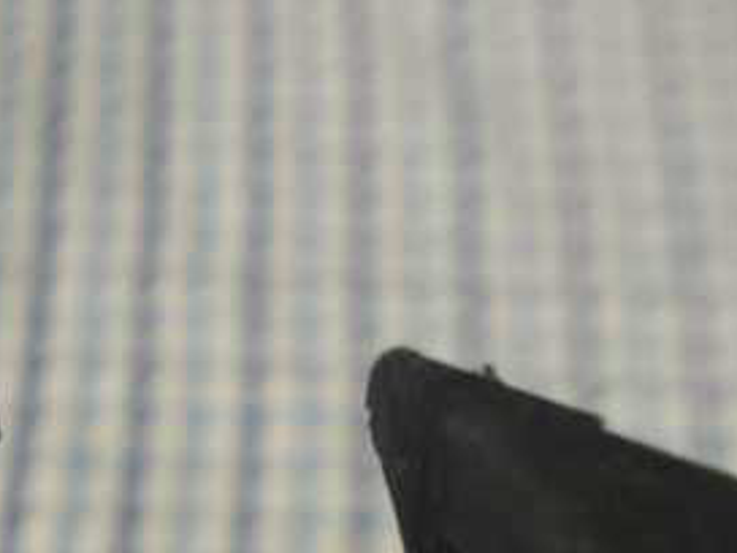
The towel seen at (459, 188) lies at roughly 455 millimeters from the camera.
The point at (96, 20) lies at roughly 474 millimeters from the camera.
The point at (307, 229) lies at roughly 448 millimeters from the camera.
The point at (665, 115) lies at roughly 466 millimeters from the camera.
The point at (445, 17) lies at roughly 478 millimeters from the camera.
The point at (426, 31) lies at roughly 476 millimeters from the camera.
From the viewpoint of this photo, the point at (651, 90) is 469 millimeters away.
